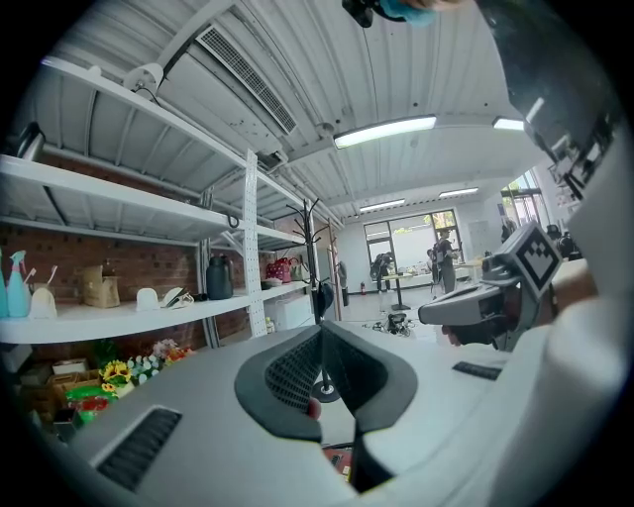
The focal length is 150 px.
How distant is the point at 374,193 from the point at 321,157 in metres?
1.749

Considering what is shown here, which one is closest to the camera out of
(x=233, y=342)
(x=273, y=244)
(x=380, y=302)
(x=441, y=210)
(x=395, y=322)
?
(x=233, y=342)

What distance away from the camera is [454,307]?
133 mm

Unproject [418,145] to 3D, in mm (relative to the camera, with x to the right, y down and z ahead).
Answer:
(1638, -1820, 1897)

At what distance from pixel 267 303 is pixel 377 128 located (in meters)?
2.036

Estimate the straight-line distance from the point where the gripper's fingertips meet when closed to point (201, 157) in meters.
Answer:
1.113

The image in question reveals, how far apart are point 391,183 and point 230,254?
11.767ft

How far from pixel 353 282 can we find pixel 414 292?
2.023 m

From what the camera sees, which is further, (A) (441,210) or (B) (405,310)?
(A) (441,210)

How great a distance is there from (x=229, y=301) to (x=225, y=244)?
821 mm

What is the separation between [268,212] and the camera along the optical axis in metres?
1.680

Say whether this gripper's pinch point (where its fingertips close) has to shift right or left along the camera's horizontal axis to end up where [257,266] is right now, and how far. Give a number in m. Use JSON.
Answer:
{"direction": "left", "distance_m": 0.382}

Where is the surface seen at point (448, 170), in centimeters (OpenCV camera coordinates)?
(297.3, -193.7, 257.1)

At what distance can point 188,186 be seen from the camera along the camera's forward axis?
89.1 centimetres

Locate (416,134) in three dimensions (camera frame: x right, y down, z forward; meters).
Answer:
(1.462, -1.824, 1.671)

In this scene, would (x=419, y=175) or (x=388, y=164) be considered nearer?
(x=388, y=164)

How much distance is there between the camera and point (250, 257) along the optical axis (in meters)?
0.796

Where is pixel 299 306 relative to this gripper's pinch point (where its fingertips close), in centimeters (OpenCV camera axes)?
(-20.1, 44.5, 125.3)

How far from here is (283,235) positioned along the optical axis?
3.771 feet

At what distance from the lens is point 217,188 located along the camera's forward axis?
41.37 inches

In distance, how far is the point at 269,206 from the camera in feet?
4.966

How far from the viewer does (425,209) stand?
15.252 ft

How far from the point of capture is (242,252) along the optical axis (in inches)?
31.72

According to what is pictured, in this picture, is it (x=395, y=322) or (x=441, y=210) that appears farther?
(x=441, y=210)

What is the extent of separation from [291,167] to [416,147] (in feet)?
7.125

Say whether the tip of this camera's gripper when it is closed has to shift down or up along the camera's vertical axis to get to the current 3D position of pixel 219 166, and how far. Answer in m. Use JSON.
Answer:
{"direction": "up", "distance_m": 0.626}

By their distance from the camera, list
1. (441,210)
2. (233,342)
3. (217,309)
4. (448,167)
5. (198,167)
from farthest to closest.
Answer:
1. (441,210)
2. (448,167)
3. (233,342)
4. (198,167)
5. (217,309)
